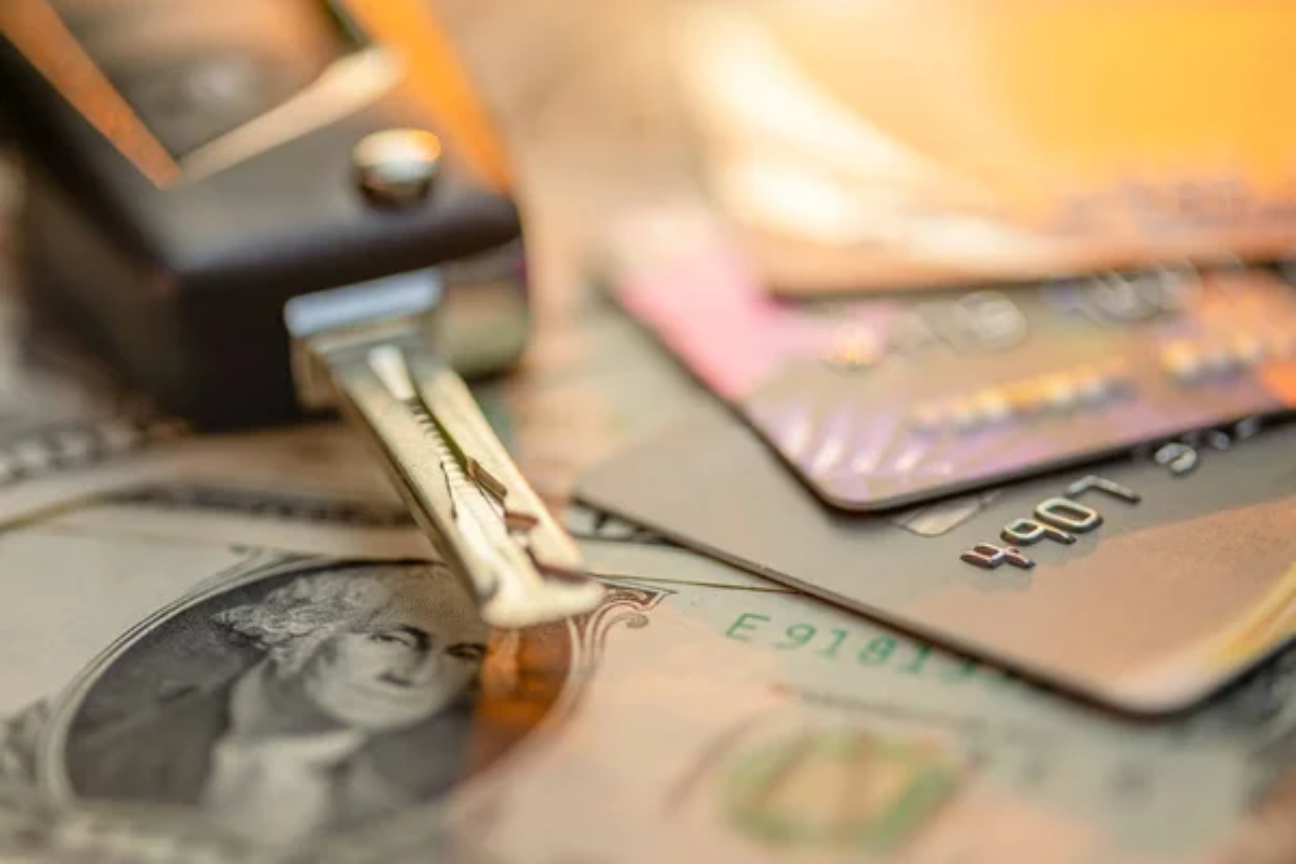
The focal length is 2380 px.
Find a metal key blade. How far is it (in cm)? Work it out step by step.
Position in the image: (454, 474)
Edges: (290, 318), (562, 616)
Size in pixels = √((562 − 290)² + (616 − 318)²) = 403 px
Physical size ≈ 2.8 cm
Depth = focal length × physical size / size in pixels = 2380 × 2.8 / 403 = 16.5 cm
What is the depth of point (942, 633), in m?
0.160
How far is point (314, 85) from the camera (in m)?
0.196
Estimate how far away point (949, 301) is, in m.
0.205
